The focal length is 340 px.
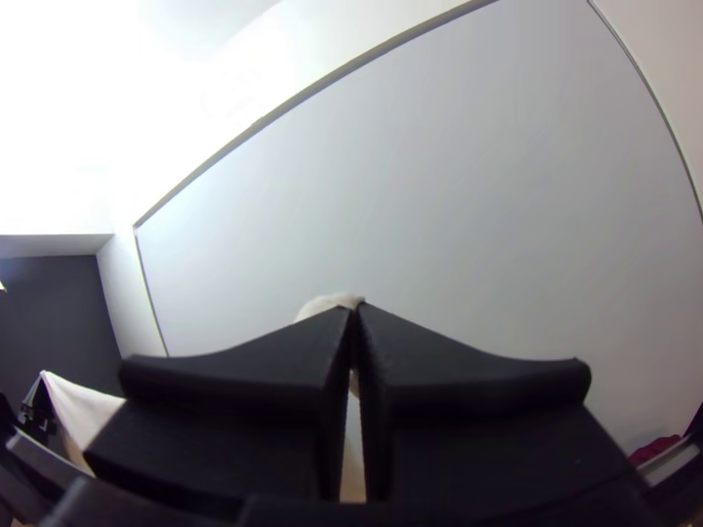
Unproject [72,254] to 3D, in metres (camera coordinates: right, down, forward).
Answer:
(-1.548, 0.007, 1.388)

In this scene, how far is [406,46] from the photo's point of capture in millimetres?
707

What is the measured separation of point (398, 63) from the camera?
72.4 cm

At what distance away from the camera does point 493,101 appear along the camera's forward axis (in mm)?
648

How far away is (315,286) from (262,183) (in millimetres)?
336

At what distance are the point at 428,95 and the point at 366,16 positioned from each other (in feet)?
0.971

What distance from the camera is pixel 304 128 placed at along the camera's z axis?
0.856m

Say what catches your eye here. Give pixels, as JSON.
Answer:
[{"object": "dark red cloth", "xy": [654, 449]}, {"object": "shirt", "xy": [328, 304]}]

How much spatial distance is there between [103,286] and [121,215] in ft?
1.656

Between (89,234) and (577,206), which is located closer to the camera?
(577,206)

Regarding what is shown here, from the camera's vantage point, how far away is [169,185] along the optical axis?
1120 millimetres

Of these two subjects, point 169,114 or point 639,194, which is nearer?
point 639,194

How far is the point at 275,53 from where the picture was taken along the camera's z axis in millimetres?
844

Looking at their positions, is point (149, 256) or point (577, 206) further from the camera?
point (149, 256)

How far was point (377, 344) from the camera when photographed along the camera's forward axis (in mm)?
62

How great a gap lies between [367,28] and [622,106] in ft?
2.225

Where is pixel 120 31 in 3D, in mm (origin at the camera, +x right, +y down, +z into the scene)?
(-944, -885, 853)

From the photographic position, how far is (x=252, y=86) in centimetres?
89.4
